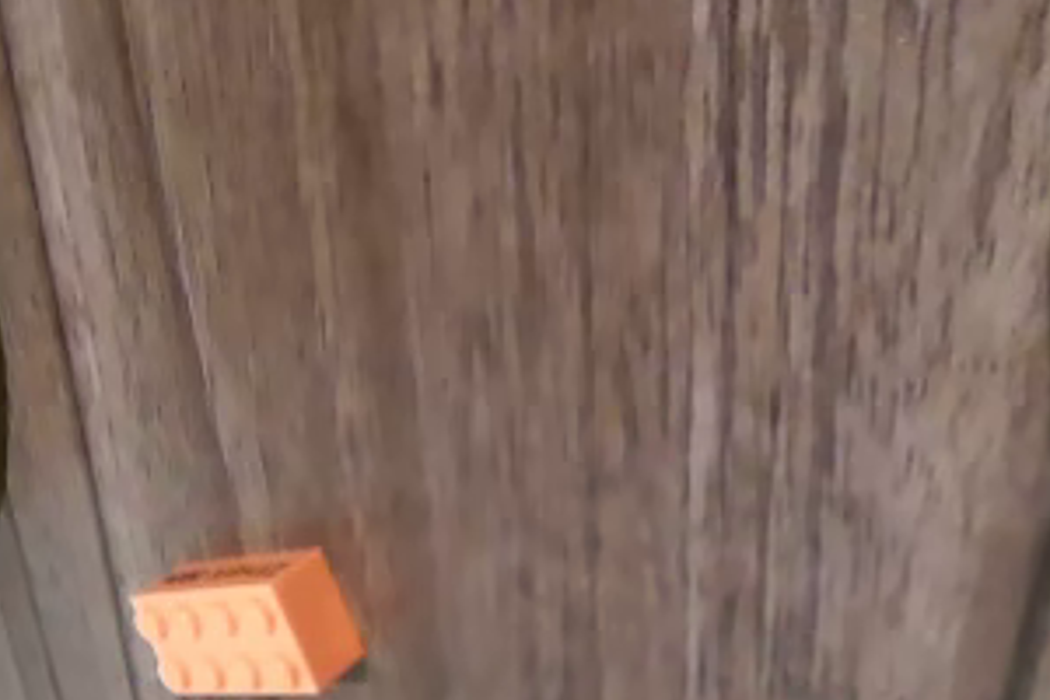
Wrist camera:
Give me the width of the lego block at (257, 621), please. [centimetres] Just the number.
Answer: 2.0
